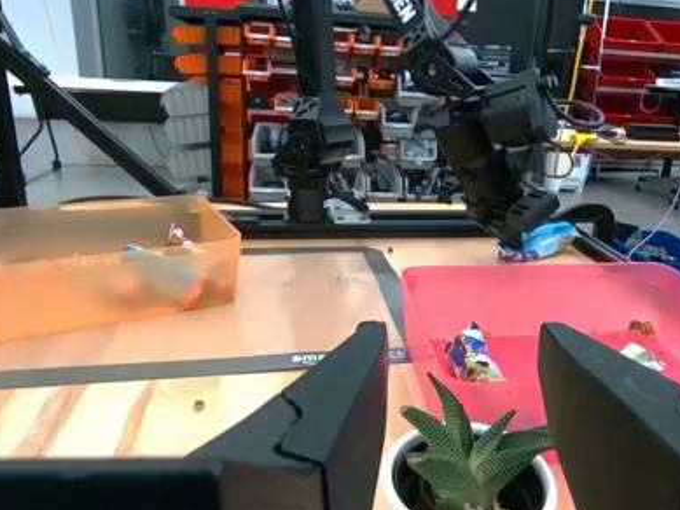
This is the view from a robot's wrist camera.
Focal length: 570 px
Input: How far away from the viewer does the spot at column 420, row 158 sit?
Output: Looks like 2377 mm.
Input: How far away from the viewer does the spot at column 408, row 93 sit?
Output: Looks like 2263 mm.
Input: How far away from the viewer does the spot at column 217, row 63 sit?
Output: Looks like 2560 mm.
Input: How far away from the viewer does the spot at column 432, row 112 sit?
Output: Looks like 618 mm.
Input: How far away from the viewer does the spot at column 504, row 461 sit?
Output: Looks like 230 mm.
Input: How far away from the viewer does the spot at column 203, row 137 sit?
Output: Looks like 2804 mm.
